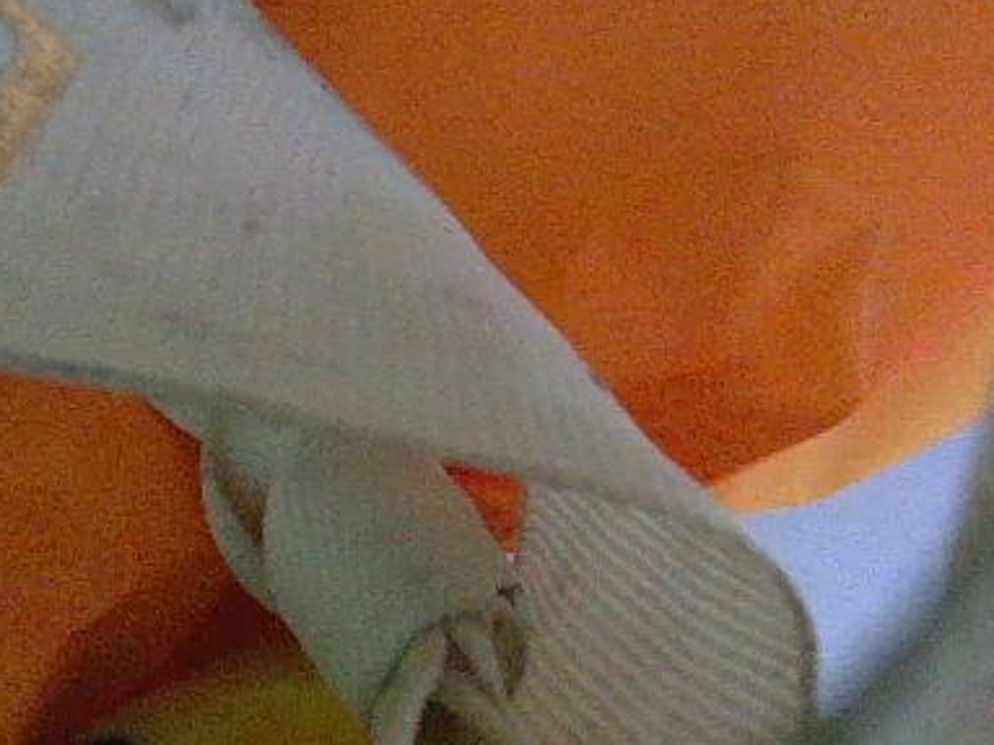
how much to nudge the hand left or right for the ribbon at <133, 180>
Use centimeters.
2.0 centimeters left
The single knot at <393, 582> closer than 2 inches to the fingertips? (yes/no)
Yes
